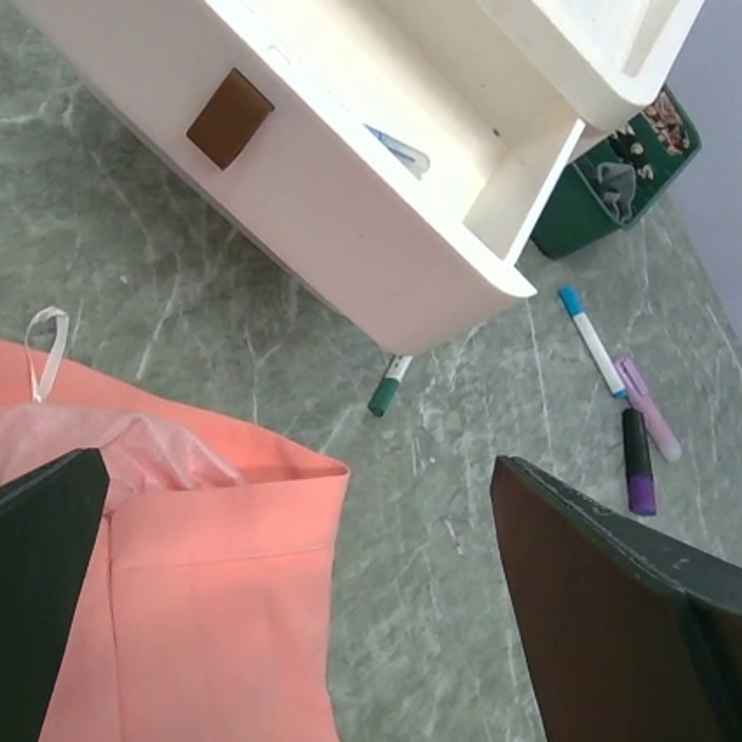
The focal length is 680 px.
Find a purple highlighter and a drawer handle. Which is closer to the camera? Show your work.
Purple highlighter: pixel (636, 451), depth ≈ 64.8 cm
Drawer handle: pixel (239, 108), depth ≈ 25.4 cm
Depths: 25.4 < 64.8
Closer: drawer handle
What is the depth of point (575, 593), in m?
0.102
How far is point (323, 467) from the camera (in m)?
0.410
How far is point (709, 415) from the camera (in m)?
0.771
